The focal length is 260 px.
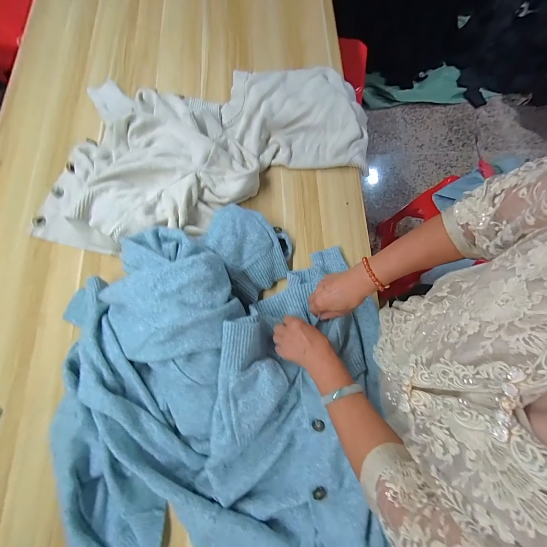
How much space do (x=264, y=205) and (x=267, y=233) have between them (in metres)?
0.12

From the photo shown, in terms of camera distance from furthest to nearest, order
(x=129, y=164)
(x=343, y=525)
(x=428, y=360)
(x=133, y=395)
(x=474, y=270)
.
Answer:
(x=129, y=164), (x=133, y=395), (x=343, y=525), (x=474, y=270), (x=428, y=360)

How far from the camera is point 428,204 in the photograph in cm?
97.8

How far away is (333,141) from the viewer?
2.292 feet

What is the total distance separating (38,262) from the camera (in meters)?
0.67

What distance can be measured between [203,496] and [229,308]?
32.6cm

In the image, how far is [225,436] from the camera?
0.42 meters

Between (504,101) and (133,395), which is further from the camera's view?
(504,101)

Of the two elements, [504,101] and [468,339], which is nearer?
[468,339]

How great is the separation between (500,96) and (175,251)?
6.871ft

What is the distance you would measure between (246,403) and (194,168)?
51.1 centimetres

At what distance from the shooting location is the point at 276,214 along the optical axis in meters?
0.65

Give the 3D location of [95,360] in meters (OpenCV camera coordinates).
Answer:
(-0.320, 0.157, 0.468)

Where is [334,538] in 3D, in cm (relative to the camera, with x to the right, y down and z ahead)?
(9.8, 42.6, 41.9)

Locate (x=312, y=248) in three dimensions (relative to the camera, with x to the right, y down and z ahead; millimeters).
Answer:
(95, -61, 636)

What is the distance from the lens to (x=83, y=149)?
654 millimetres

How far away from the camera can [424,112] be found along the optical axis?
5.089 ft

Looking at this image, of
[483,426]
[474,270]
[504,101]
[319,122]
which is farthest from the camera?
[504,101]

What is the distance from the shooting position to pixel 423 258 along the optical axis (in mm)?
386

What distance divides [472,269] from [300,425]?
0.39 meters

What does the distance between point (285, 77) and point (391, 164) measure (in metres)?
1.01

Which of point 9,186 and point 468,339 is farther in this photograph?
point 9,186

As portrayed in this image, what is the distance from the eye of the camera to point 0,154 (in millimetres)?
693
